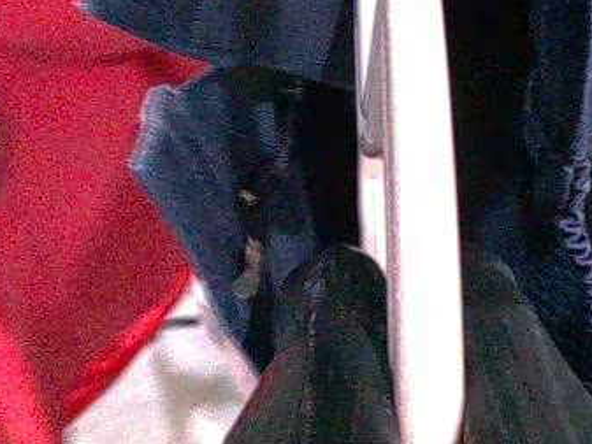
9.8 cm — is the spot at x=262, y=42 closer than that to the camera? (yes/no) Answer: No.
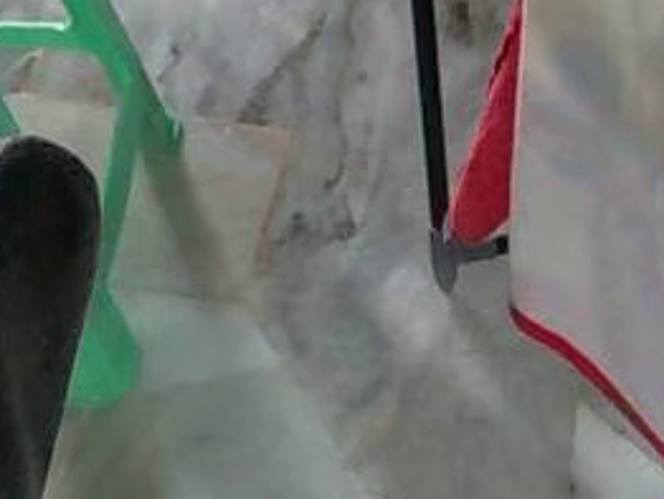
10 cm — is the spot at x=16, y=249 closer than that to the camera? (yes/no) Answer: Yes.
